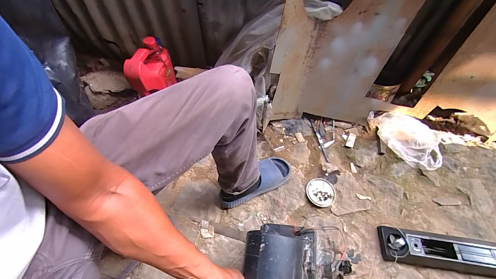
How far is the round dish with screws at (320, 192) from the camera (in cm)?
80.5
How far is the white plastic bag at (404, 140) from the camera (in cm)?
89.0
